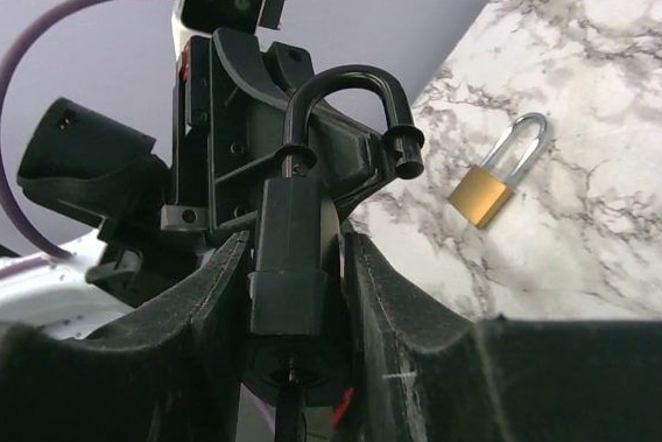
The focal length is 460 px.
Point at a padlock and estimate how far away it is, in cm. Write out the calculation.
Position in the image: (481, 194)
Edges: (463, 215), (545, 117)
Size in pixels = sqrt((545 - 463)^2 + (215 - 117)^2) = 128 px
Physical size ≈ 11.3 cm
Depth = focal length * physical size / size in pixels = 460 * 11.3 / 128 = 40.6 cm
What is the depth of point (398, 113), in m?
0.140
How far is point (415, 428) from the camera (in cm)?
6.2
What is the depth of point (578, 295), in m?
0.316
